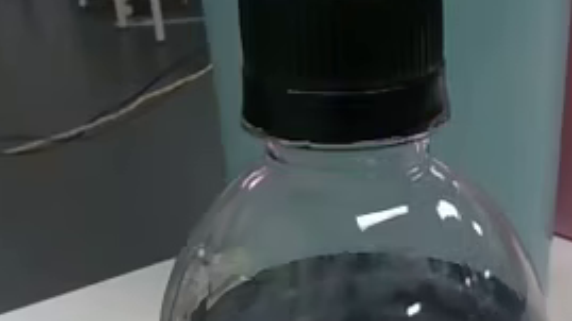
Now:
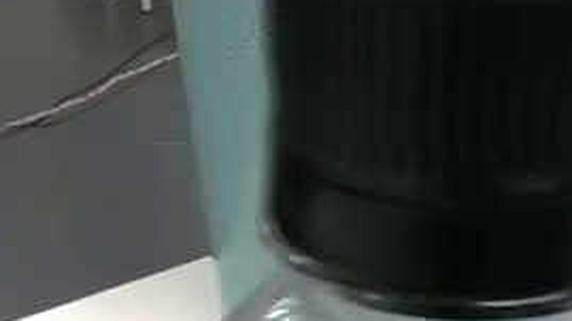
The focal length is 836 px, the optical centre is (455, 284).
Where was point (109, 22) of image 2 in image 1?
[124, 53]
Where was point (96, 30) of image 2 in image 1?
[112, 61]
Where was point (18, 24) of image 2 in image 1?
[36, 57]
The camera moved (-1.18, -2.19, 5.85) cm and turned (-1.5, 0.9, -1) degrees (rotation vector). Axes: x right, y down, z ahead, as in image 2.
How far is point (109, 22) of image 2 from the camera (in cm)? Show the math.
Same point in image 1: (124, 53)
Lens distortion: small
With the camera's turn undone = (124, 53) rotated by (1.5, -0.9, 1) degrees = (110, 22)
Disparity in x = 110 - 109 = 1 px, too small to triangulate
Depth ~ 404.9 cm
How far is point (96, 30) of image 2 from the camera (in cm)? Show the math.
Same point in image 1: (112, 61)
Lens distortion: small
With the camera's turn undone = (112, 61) rotated by (1.5, -0.9, 1) degrees = (98, 30)
Disparity in x = 98 - 96 = 2 px, too small to triangulate
Depth ~ 389.4 cm
